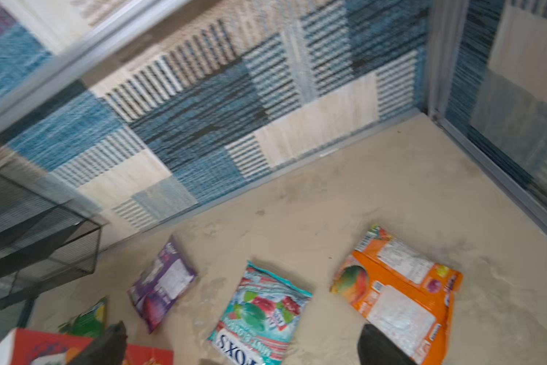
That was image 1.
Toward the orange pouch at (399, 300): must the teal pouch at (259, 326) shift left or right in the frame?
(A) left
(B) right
B
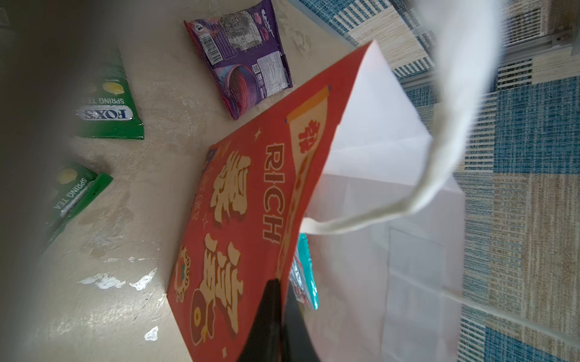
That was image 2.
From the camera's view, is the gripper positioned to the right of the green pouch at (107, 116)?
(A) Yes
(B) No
A
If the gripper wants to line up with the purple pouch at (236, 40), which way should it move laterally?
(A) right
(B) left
B
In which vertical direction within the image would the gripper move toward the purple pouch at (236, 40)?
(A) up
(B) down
A
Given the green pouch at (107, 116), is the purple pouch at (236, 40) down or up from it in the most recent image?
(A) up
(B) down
A
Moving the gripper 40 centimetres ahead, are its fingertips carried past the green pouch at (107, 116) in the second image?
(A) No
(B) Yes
B
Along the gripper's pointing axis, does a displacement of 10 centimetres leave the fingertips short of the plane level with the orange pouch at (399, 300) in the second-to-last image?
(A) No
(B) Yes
B
